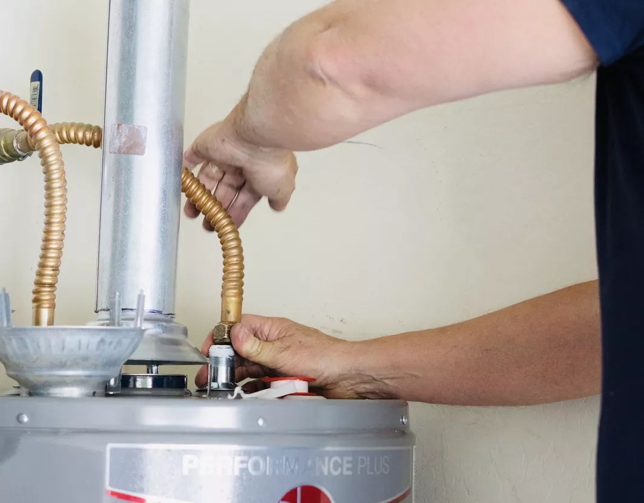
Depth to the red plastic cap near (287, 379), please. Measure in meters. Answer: 1.100 meters
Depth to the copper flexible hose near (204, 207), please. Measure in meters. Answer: 1.172 meters
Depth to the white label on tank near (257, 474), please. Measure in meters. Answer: 0.953 meters
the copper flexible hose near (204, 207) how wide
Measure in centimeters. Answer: 1.9 centimeters
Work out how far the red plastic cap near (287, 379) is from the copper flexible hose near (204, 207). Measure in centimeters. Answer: 20.1 centimeters
